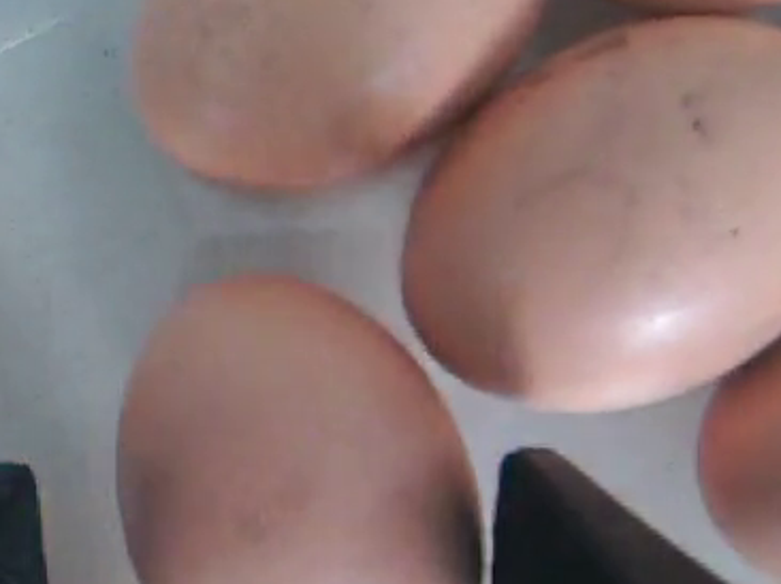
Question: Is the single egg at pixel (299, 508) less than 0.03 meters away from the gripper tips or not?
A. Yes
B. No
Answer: A.

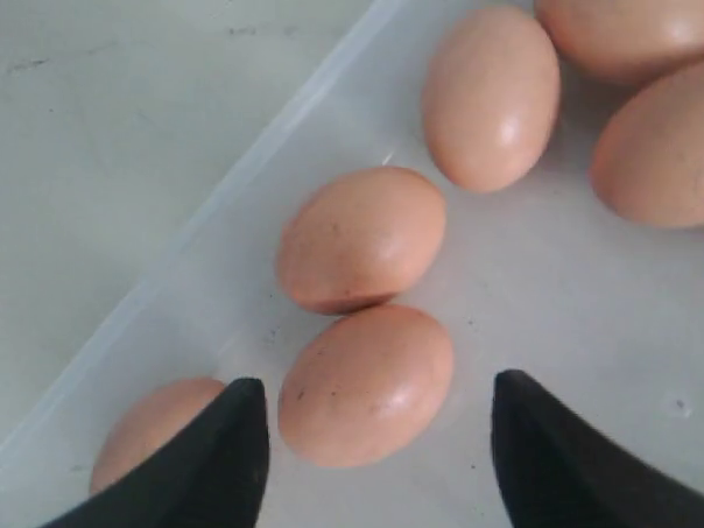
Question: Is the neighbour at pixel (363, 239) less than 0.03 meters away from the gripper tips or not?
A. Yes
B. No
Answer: B.

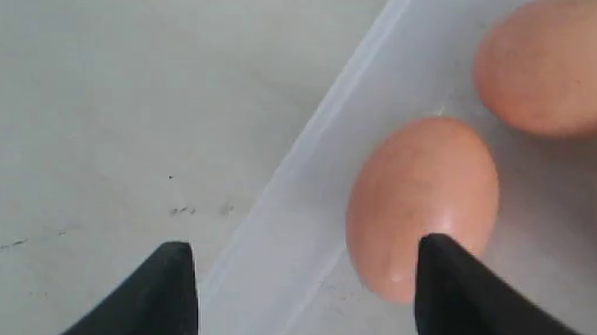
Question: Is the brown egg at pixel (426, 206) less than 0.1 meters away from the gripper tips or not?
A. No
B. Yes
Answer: B.

